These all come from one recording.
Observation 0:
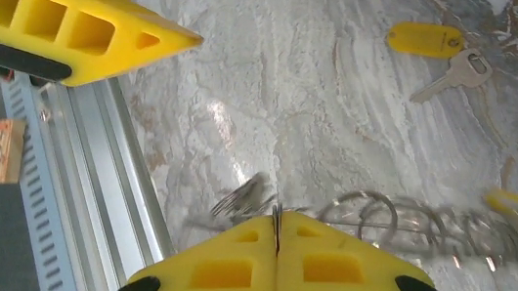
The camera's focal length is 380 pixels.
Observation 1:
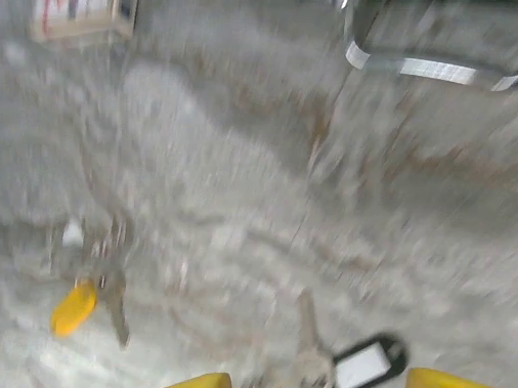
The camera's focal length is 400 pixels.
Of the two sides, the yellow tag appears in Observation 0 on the right.
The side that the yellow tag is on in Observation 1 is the left.
